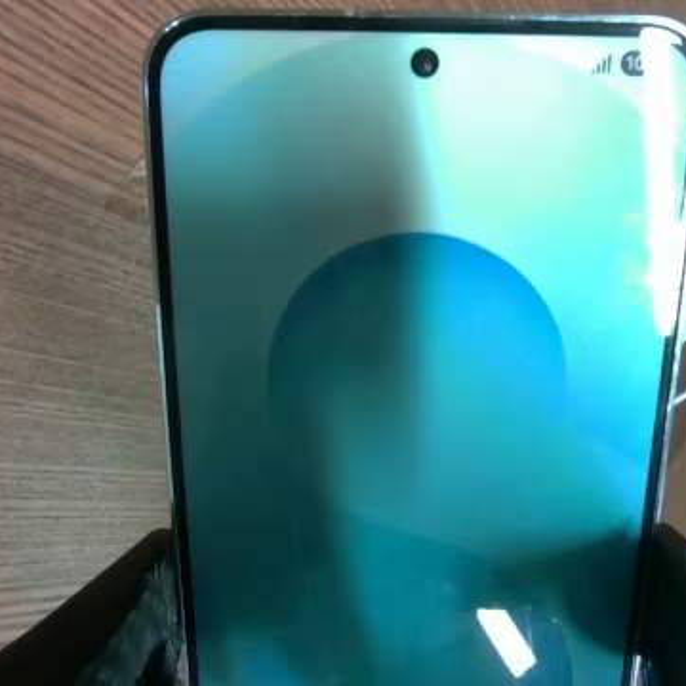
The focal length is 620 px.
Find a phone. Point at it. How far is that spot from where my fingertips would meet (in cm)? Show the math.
Where the fingertips would meet: at (405, 563), depth ≈ 9.5 cm
Phone: at (429, 172), depth ≈ 7.2 cm
Ahead = object depth - fingertip depth = 7.2 - 9.5 = -2.3 cm
Right of the fingertips ≈ 0.3 cm
Down from the fingertips ≈ -5.4 cm
Total distance = sqrt(ahead^2 + right^2 + down^2) = sqrt((-2.3)^2 + 0.3^2 + (-5.4)^2) = 5.9 cm
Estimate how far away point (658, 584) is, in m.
0.080
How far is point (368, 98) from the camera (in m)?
0.070
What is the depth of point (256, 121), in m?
0.070
